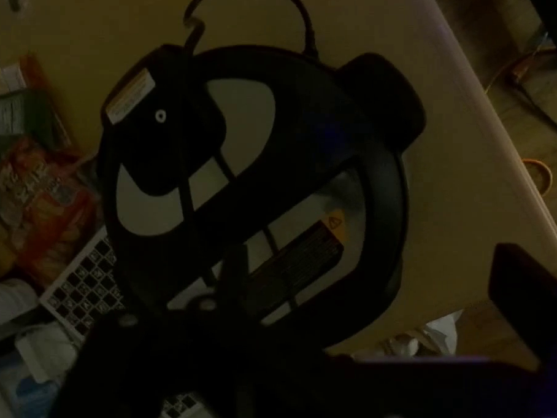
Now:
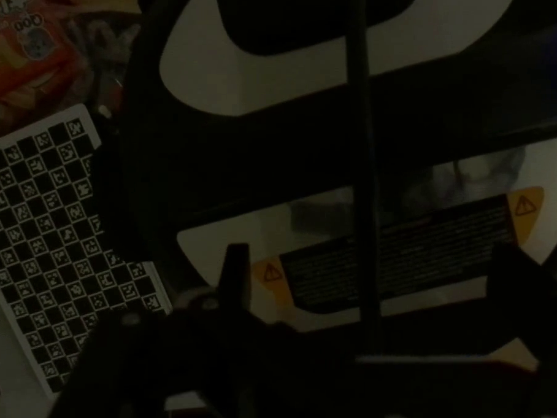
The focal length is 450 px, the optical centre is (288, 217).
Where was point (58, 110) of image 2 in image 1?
[95, 233]
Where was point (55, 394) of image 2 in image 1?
out of view
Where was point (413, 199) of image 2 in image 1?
[272, 242]
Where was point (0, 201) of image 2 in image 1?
[86, 305]
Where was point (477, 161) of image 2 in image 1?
[295, 209]
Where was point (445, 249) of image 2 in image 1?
[303, 262]
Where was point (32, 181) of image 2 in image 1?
[99, 284]
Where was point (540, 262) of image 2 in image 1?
[359, 250]
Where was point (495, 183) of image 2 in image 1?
[311, 216]
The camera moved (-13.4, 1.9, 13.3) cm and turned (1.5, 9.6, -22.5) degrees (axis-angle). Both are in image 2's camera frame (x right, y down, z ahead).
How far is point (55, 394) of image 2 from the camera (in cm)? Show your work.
Same point in image 1: out of view, so can't triangulate
Depth ≈ 54.4 cm
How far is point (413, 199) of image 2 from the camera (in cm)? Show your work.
Same point in image 1: (272, 242)
Lens distortion: small
Without the rotation = (272, 242) rotated by (-1.5, -9.6, 22.5) degrees = (186, 231)
Shift in x = 186 - 413 = -227 px
Pixels from centre = 186 - 288 = -102 px
Depth = (focal length · move right - pixels from centre · move ahead) / shift = (450 · (-13.4) - (-102) · 13.3) / (-227) = (-6030 - (-1356.6)) / (-227) = -4673.4 / (-227) = 20.6 cm
